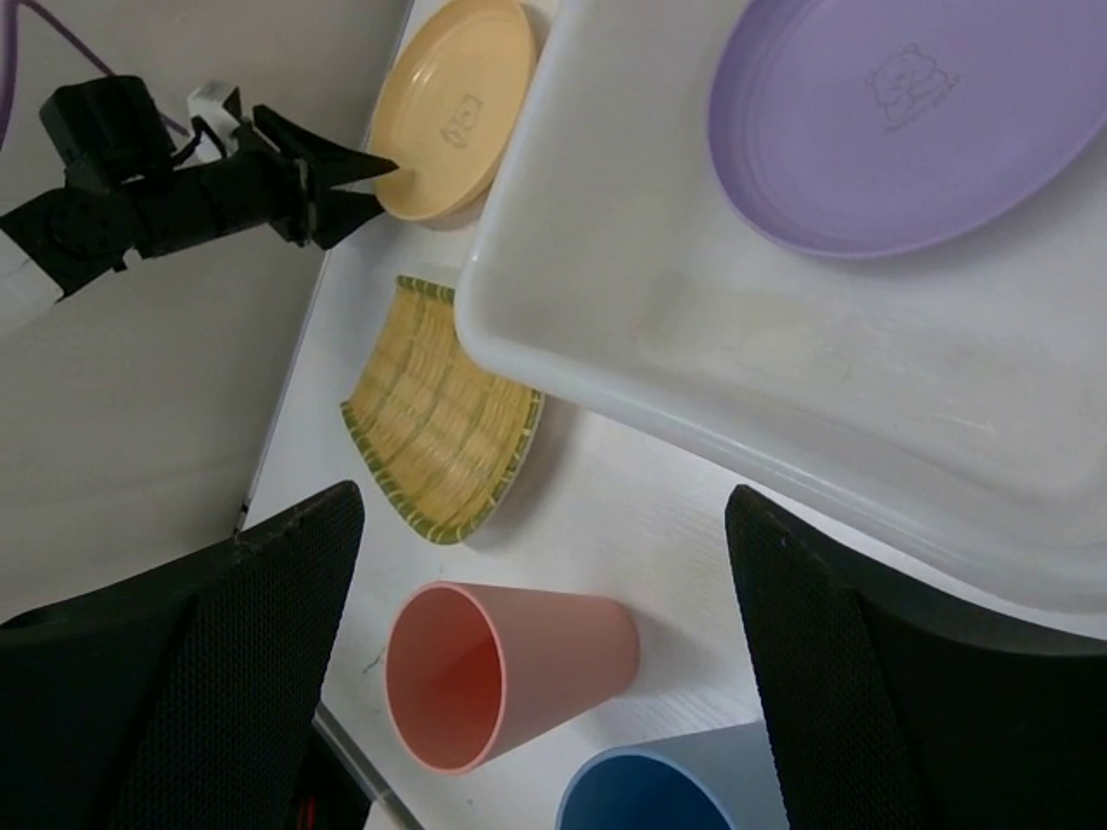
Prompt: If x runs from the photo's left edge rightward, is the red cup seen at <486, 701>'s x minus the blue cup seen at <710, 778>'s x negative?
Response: yes

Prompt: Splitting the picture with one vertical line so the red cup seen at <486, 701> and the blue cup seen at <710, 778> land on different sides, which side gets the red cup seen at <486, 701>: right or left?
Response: left

